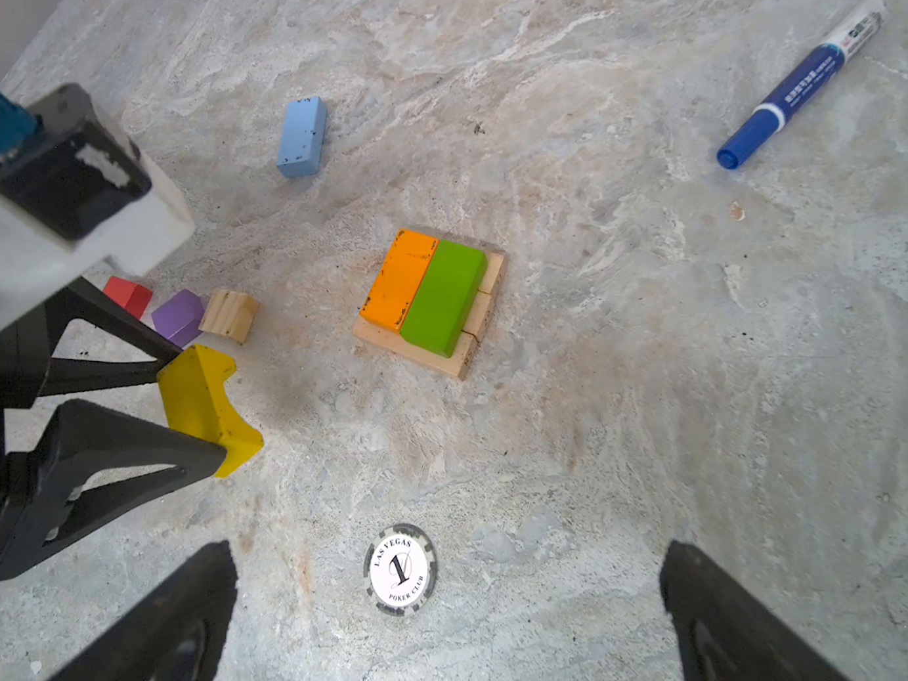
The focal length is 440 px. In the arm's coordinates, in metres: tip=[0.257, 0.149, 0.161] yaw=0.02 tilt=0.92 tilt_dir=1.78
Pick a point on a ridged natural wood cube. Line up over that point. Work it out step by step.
Ridged natural wood cube: at (230, 315)
Where the gripper would land: (510, 547)
Error right in the image ≈ -0.180 m
Error up in the image ≈ 0.136 m
Image right, in the arm's axes = (cos(yaw), sin(yaw)) = (cos(0.02), sin(0.02)) = (1.000, 0.020)
Image up, in the arm's axes = (-sin(yaw), cos(yaw)) = (-0.020, 1.000)
Move = error right * image right + error up * image up = -0.180 * (1.000, 0.020) + 0.136 * (-0.020, 1.000) = (-0.183, 0.132) m
Goal = tip + move = (0.257, 0.149) + (-0.183, 0.132) = (0.074, 0.281) m
Length of the move = sqrt((-0.183)^2 + 0.132^2) = 0.226 m
Lined up to begin with (within 0.02 m)? 0.226 >= 0.02, so no
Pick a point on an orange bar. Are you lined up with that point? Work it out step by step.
Orange bar: at (400, 279)
Where the gripper would land: (510, 547)
Error right in the image ≈ -0.052 m
Error up in the image ≈ 0.135 m
Image right, in the arm's axes = (cos(yaw), sin(yaw)) = (cos(0.02), sin(0.02)) = (1.000, 0.020)
Image up, in the arm's axes = (-sin(yaw), cos(yaw)) = (-0.020, 1.000)
Move = error right * image right + error up * image up = -0.052 * (1.000, 0.020) + 0.135 * (-0.020, 1.000) = (-0.055, 0.134) m
Goal = tip + move = (0.257, 0.149) + (-0.055, 0.134) = (0.202, 0.283) m
Length of the move = sqrt((-0.055)^2 + 0.134^2) = 0.145 m
Lined up (within 0.02 m)? 0.145 >= 0.02, so no
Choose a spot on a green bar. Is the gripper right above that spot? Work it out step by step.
Green bar: at (445, 295)
Where the gripper would land: (510, 547)
Error right in the image ≈ -0.026 m
Error up in the image ≈ 0.122 m
Image right, in the arm's axes = (cos(yaw), sin(yaw)) = (cos(0.02), sin(0.02)) = (1.000, 0.020)
Image up, in the arm's axes = (-sin(yaw), cos(yaw)) = (-0.020, 1.000)
Move = error right * image right + error up * image up = -0.026 * (1.000, 0.020) + 0.122 * (-0.020, 1.000) = (-0.028, 0.121) m
Goal = tip + move = (0.257, 0.149) + (-0.028, 0.121) = (0.229, 0.270) m
Length of the move = sqrt((-0.028)^2 + 0.121^2) = 0.124 m
Lined up (within 0.02 m)? 0.124 >= 0.02, so no
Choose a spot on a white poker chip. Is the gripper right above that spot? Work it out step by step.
White poker chip: at (400, 568)
Where the gripper would land: (510, 547)
Error right in the image ≈ -0.058 m
Error up in the image ≈ -0.009 m
Image right, in the arm's axes = (cos(yaw), sin(yaw)) = (cos(0.02), sin(0.02)) = (1.000, 0.020)
Image up, in the arm's axes = (-sin(yaw), cos(yaw)) = (-0.020, 1.000)
Move = error right * image right + error up * image up = -0.058 * (1.000, 0.020) + (-0.009) * (-0.020, 1.000) = (-0.058, -0.010) m
Goal = tip + move = (0.257, 0.149) + (-0.058, -0.010) = (0.199, 0.139) m
Length of the move = sqrt((-0.058)^2 + (-0.010)^2) = 0.059 m
Lined up (within 0.02 m)? 0.059 >= 0.02, so no
